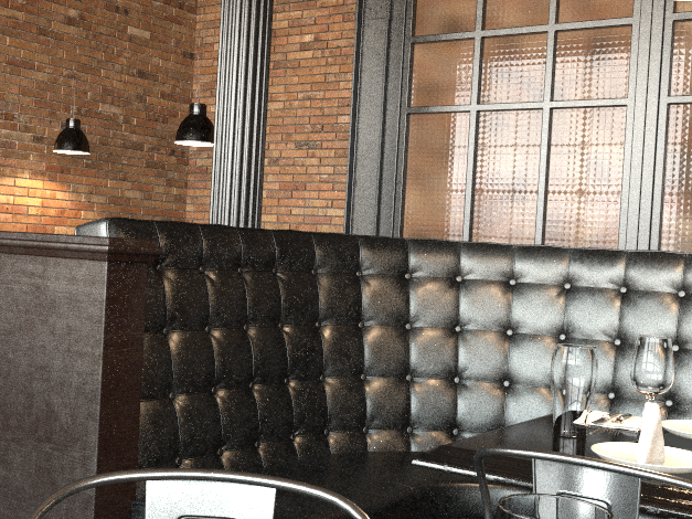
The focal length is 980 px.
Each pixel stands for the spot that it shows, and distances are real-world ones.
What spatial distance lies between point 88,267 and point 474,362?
4.92 feet

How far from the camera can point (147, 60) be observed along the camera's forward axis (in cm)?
876

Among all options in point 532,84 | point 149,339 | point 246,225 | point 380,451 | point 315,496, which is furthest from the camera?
point 532,84

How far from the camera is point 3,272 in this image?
2.51 meters

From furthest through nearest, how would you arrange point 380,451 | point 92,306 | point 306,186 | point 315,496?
point 306,186 → point 380,451 → point 92,306 → point 315,496

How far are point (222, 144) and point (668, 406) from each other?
5.89 feet

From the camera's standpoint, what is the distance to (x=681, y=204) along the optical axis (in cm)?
364

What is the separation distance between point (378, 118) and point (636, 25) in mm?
1135

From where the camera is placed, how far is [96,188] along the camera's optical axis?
832cm

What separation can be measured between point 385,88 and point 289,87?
4.53 m

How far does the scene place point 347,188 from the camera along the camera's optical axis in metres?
4.35

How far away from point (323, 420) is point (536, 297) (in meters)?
0.85

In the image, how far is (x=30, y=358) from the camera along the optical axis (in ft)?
8.03

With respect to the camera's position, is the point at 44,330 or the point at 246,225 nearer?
the point at 44,330

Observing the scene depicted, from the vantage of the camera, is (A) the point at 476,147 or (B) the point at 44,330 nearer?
(B) the point at 44,330

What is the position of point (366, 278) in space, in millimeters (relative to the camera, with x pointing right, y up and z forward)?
(70, -66, 3335)

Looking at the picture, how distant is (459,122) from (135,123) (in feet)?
16.9

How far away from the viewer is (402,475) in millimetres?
2858

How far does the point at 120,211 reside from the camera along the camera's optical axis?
8572 millimetres

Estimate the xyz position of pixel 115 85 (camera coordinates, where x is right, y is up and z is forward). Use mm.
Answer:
(-2013, 1519, 8436)

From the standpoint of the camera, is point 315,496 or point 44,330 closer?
point 315,496

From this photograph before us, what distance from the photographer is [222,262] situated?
2.86 m

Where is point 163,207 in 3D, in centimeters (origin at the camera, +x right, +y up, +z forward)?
(-170, 49, 905)
